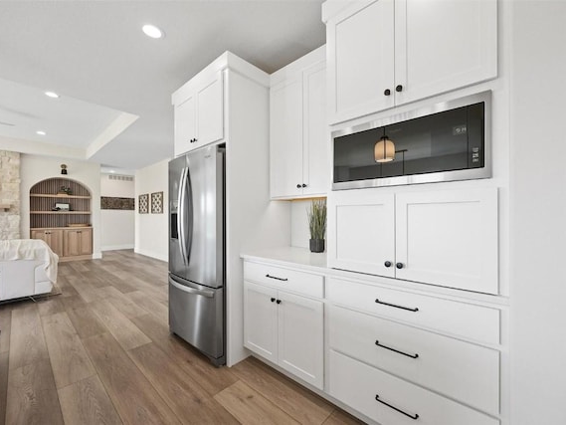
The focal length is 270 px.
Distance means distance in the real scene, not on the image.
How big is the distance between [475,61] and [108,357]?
3195mm

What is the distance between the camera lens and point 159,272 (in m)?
5.54

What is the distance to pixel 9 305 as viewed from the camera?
3725mm

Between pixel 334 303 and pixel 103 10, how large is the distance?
2.56 metres

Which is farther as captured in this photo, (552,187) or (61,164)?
(61,164)

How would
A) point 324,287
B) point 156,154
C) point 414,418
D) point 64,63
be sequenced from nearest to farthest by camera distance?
point 414,418 < point 324,287 < point 64,63 < point 156,154

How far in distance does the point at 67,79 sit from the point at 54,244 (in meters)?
5.62

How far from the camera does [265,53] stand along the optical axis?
2.41 metres

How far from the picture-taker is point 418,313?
1.25 meters

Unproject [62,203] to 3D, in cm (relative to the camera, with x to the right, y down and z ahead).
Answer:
(-582, -23, 732)

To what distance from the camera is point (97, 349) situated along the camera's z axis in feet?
8.02

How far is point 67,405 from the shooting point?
176cm

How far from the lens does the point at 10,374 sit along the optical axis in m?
2.10

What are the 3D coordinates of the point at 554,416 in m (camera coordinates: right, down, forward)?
(1.02, 0.77, 0.95)

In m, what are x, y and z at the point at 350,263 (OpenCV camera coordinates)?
(0.40, 0.30, 1.54)

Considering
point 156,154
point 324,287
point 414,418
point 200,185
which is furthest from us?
point 156,154

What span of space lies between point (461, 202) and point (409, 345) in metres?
0.74

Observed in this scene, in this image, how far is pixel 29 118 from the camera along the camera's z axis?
15.5 feet

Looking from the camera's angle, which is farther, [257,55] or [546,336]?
[257,55]

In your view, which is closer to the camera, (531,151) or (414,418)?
(531,151)

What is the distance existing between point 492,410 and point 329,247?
102cm

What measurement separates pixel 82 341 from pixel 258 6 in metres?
3.25

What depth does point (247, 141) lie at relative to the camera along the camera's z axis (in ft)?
7.32
